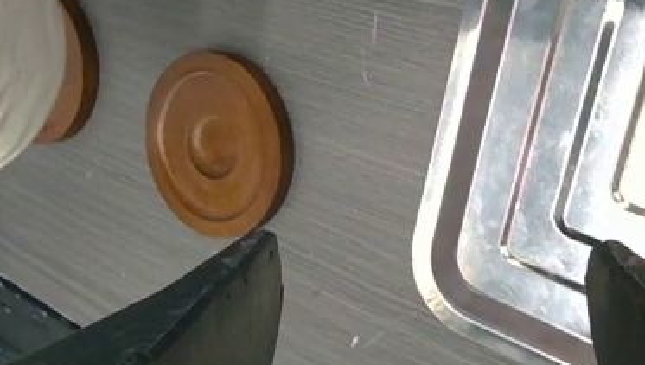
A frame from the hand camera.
The steel tray at column 536, row 85 appears at a camera distance of 32.8 centimetres.
Between pixel column 576, row 263 and pixel column 108, row 275, the one more in the foreground is pixel column 576, row 263.
The z-distance from the camera to pixel column 583, row 339 is 33.3 centimetres.
Of pixel column 448, row 75 and pixel column 284, row 227, the more remote from the camera is pixel column 284, row 227.
The steel tray at column 536, row 85 and pixel column 448, row 75 sit about 4.6 centimetres from each other.
Relative to the camera, pixel column 462, row 170 sits at a depth of 35.5 centimetres.
